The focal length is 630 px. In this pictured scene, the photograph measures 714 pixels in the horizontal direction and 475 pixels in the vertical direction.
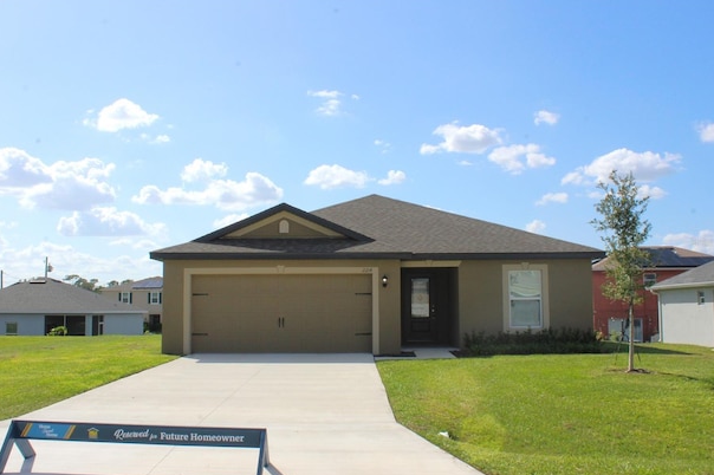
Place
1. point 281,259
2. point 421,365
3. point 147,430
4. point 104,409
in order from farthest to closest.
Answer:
point 281,259, point 421,365, point 104,409, point 147,430

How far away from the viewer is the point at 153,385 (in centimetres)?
1189

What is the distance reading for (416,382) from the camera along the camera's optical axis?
466 inches

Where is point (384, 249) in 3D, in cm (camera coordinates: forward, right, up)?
(1689, 75, -34)

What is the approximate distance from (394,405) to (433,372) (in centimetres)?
308

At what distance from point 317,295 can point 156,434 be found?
10.4 metres

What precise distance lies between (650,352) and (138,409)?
13.2 metres

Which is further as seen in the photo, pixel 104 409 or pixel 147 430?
pixel 104 409

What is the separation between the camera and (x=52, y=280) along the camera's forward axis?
2007 inches

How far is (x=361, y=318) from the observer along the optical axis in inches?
667

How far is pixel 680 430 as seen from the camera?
8653 millimetres

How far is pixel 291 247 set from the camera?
56.7 feet

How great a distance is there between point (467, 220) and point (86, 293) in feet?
118

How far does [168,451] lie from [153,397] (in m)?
3.55

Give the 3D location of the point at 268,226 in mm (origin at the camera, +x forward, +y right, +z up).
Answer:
(18197, -2555, 323)

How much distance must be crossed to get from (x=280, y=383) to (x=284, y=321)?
4763 mm

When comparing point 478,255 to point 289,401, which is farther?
point 478,255

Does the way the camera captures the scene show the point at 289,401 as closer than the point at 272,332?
Yes

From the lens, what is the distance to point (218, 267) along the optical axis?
16886mm

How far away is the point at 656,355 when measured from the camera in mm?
15866

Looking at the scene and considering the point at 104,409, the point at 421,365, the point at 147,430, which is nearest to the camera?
the point at 147,430

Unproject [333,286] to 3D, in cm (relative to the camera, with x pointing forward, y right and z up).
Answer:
(1705, -63, -134)

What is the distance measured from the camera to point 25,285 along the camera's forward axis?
4676 centimetres
